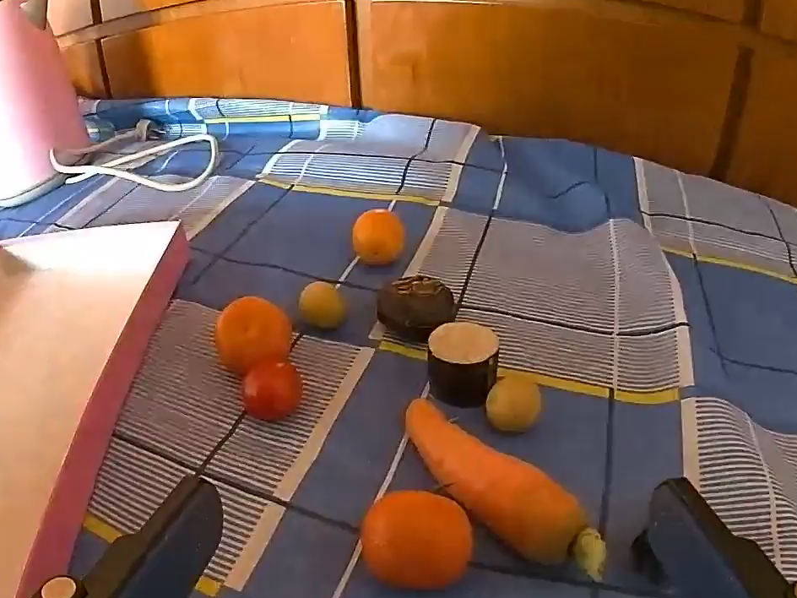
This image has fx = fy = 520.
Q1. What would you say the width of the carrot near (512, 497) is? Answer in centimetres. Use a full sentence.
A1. The carrot near (512, 497) measures 2.9 centimetres across.

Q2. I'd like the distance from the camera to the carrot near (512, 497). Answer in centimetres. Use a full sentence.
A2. Along the camera's viewing axis, the carrot near (512, 497) is 18.5 centimetres out.

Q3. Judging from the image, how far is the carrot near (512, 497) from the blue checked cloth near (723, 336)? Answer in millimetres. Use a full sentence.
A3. distance from the carrot near (512, 497) to the blue checked cloth near (723, 336) is roughly 198 millimetres

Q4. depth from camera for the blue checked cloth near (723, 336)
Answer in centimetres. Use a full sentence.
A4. The range from the camera to the blue checked cloth near (723, 336) is 29.5 centimetres.

